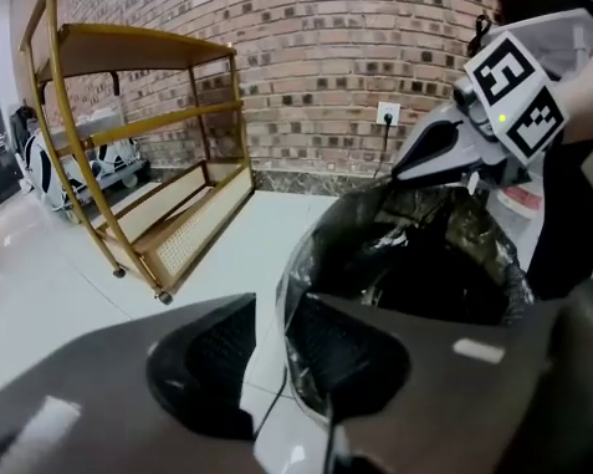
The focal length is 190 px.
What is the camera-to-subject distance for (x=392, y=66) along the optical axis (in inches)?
19.56

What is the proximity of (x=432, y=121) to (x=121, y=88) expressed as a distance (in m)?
1.57

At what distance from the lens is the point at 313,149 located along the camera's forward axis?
0.78 metres

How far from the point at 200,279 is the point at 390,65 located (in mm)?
999

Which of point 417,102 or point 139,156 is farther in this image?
point 139,156

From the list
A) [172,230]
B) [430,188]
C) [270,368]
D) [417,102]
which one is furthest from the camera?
[417,102]

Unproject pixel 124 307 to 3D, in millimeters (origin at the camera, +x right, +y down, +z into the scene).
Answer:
(-495, 236, 422)

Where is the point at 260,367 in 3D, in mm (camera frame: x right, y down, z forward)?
(-69, 285, 373)

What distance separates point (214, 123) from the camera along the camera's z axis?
2.522 feet

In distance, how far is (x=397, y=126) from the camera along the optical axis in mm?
643

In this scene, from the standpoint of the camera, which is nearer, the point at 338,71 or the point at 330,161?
the point at 338,71

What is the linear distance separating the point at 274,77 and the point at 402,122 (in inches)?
21.82

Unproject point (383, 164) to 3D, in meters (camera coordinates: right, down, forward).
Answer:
(0.389, -0.303, 0.762)

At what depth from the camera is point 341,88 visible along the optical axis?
59.1 centimetres

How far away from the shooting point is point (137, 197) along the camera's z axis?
0.95 m

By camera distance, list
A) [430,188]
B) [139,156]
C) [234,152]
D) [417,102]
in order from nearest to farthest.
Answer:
[430,188], [417,102], [234,152], [139,156]

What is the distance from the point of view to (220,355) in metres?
0.07

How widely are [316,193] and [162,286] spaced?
0.75m

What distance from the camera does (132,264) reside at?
426 millimetres

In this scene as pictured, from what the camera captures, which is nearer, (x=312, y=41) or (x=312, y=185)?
(x=312, y=41)

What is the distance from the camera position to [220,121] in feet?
2.48

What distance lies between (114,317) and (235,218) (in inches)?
22.23

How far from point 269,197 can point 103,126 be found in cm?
110.1
